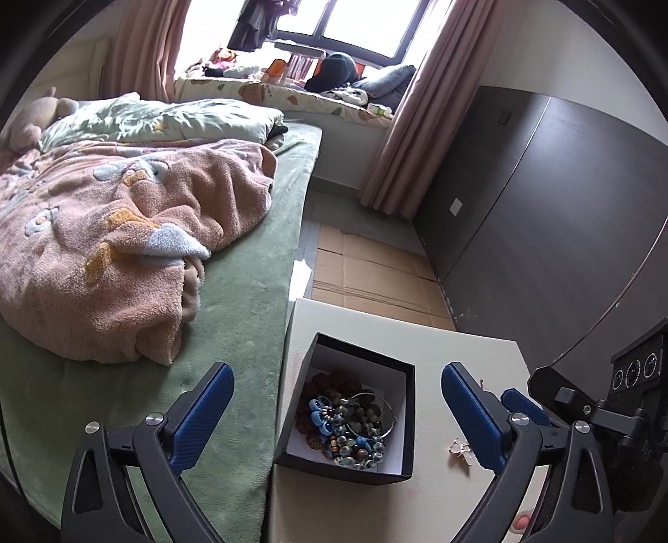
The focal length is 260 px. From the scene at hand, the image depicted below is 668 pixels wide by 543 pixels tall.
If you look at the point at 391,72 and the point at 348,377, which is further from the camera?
the point at 391,72

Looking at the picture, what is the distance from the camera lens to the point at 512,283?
816mm

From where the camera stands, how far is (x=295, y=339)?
286 mm

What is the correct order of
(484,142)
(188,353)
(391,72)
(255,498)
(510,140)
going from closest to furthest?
(255,498) → (188,353) → (510,140) → (484,142) → (391,72)

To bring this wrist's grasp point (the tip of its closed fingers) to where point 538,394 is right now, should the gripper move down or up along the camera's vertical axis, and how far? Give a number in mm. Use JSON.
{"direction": "down", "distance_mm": 19}

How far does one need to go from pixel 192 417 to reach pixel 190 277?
0.218 metres

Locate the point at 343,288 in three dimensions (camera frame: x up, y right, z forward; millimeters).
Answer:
(8, 31, 1058)

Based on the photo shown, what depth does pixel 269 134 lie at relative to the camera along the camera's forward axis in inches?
27.56

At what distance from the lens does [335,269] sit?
1134 millimetres

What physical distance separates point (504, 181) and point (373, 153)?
876 millimetres

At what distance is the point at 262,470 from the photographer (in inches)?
6.90

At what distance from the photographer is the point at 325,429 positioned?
191 mm

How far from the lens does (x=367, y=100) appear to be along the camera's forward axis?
137.1 centimetres

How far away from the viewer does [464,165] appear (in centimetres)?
123.2

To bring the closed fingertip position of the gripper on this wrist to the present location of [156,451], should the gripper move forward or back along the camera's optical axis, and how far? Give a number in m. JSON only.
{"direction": "back", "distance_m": 0.082}

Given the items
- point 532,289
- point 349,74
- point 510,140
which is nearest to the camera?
point 532,289

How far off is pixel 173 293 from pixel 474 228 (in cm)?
125.5

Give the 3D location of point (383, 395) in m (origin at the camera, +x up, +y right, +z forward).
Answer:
(-0.112, 0.051, 0.257)

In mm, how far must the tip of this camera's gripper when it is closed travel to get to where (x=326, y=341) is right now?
103

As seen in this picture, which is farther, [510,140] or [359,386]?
[510,140]

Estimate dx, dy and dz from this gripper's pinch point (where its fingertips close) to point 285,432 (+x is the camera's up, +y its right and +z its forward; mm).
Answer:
(-67, -36, 31)

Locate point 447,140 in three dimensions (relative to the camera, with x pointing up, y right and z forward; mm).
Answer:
(937, 695, 1293)

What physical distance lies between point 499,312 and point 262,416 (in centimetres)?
95.8

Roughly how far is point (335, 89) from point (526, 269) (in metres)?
1.668

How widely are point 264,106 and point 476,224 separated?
1403 mm

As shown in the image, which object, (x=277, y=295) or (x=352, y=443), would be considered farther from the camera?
(x=277, y=295)

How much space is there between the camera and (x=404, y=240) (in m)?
1.559
